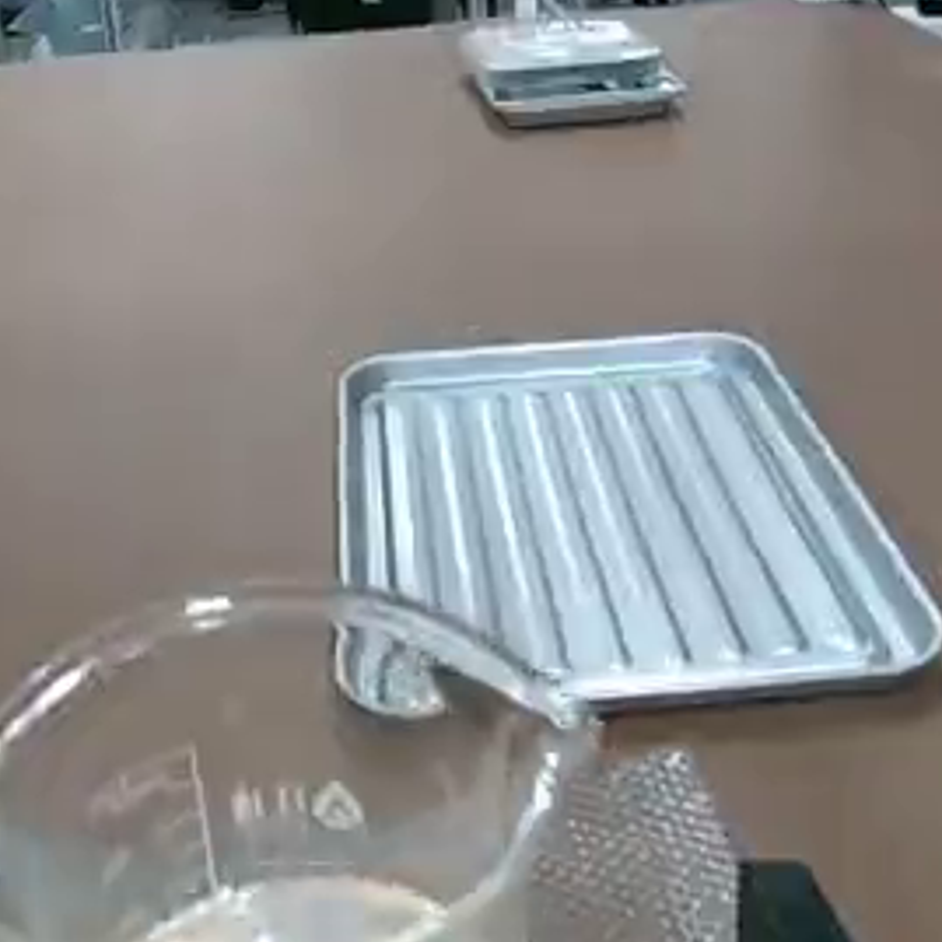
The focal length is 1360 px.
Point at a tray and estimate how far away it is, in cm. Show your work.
Position in the image: (635, 509)
Opposite edges: (339, 541), (870, 506)
Span in pixels = √((870 − 339)² + (541 − 506)²) = 532 px
Physical span ≈ 19.9 cm
Distance from the camera = focal length × physical span ÷ span in pixels = 1360 × 19.9 ÷ 532 = 50.9 cm
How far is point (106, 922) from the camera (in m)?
0.193
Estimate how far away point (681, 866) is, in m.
0.334
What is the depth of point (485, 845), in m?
0.207
